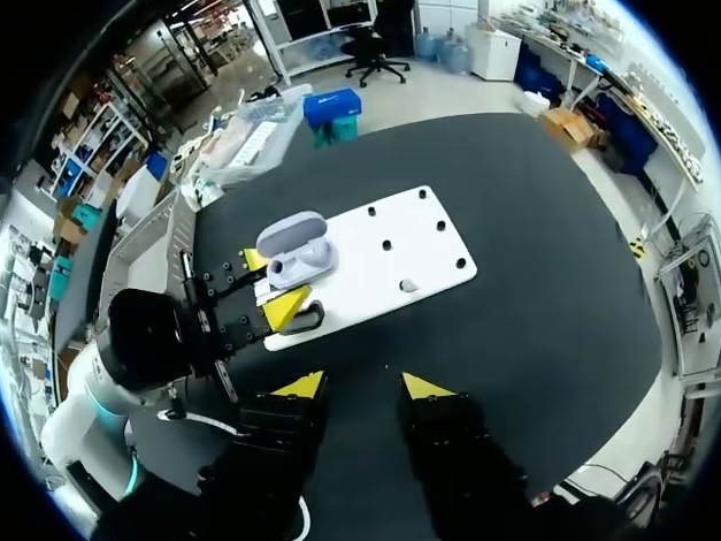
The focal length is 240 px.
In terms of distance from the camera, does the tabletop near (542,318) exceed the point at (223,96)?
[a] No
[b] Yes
a
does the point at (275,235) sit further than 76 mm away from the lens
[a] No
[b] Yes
b
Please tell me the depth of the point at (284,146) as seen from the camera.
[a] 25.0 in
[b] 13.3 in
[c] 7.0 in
a
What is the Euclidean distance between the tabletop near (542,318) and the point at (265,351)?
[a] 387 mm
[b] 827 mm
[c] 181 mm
a
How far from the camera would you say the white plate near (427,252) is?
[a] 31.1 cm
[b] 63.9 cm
a
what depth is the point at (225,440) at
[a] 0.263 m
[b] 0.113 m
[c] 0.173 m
a
